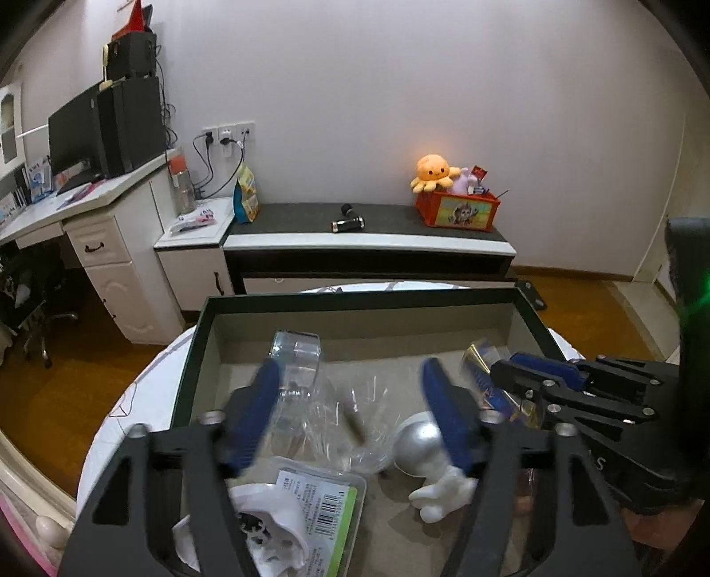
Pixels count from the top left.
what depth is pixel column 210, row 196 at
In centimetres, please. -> 112 cm.
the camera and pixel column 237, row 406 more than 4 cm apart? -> Yes.
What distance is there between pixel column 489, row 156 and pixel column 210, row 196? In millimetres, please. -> 1354 mm.
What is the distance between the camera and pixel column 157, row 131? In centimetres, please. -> 78 cm.
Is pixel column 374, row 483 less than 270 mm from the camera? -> Yes.
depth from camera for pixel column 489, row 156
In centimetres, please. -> 109 cm.
